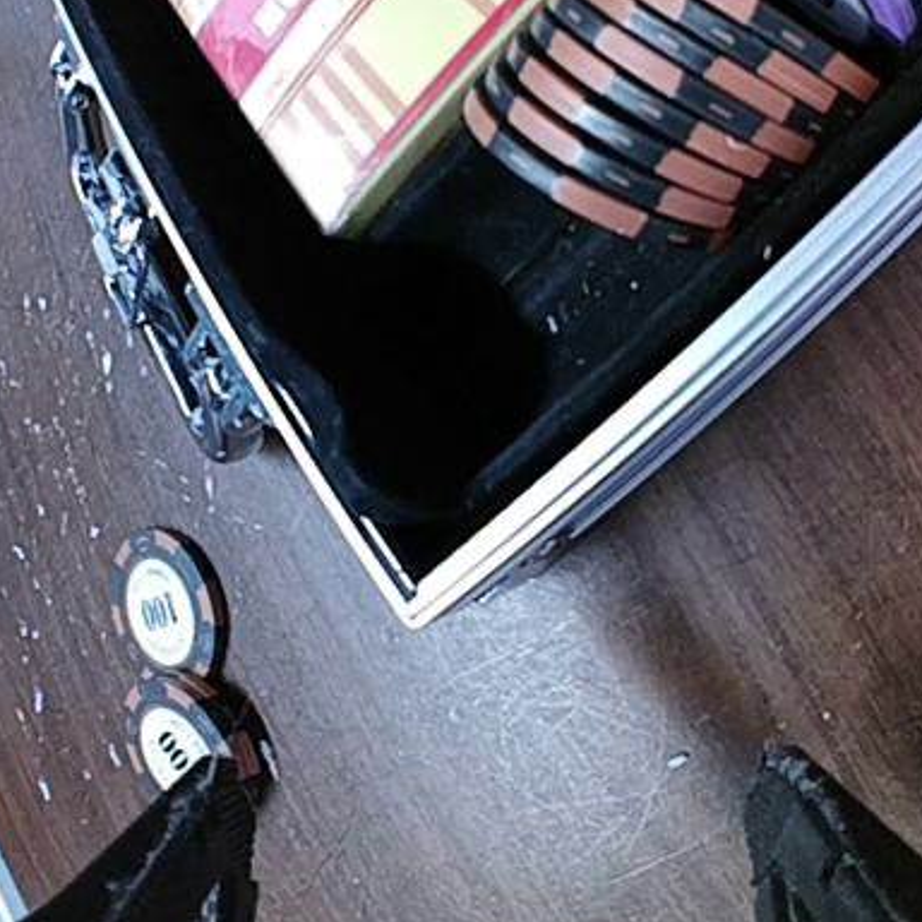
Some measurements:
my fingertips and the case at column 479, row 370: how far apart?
65 millimetres

